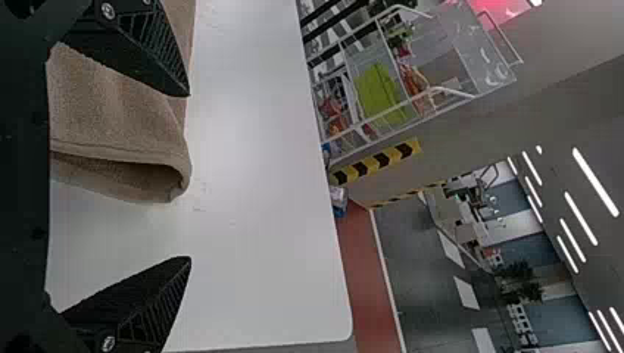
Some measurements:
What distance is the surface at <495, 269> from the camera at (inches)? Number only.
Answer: 454.5
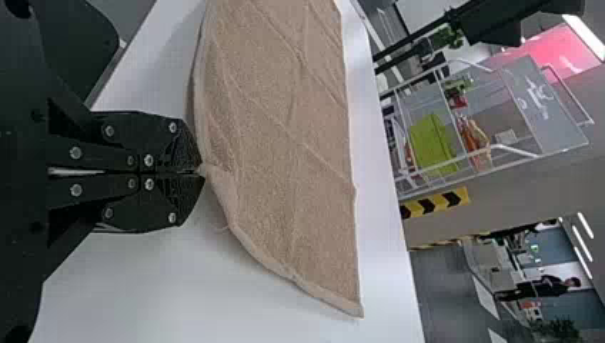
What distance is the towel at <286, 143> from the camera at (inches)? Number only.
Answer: 15.8
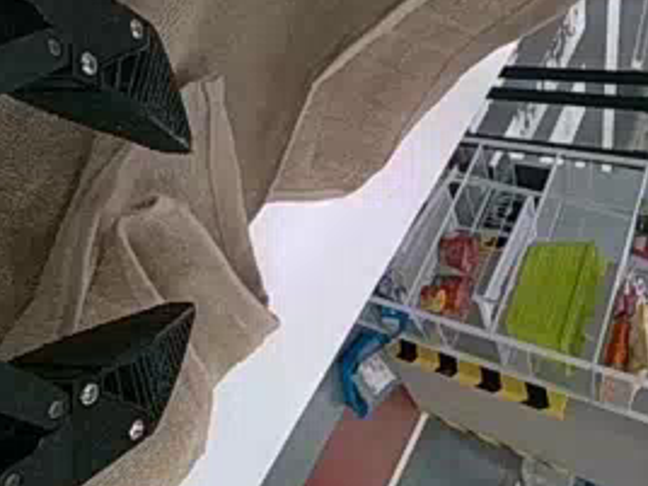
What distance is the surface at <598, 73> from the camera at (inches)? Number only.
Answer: 70.6
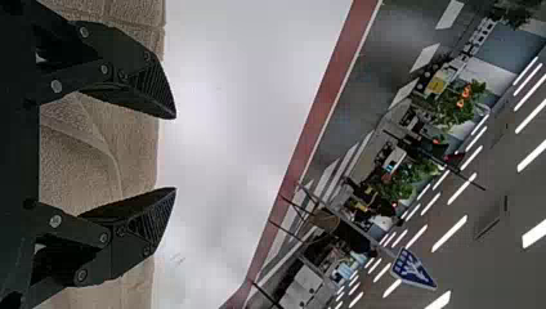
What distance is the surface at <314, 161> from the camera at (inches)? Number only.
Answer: 159.8
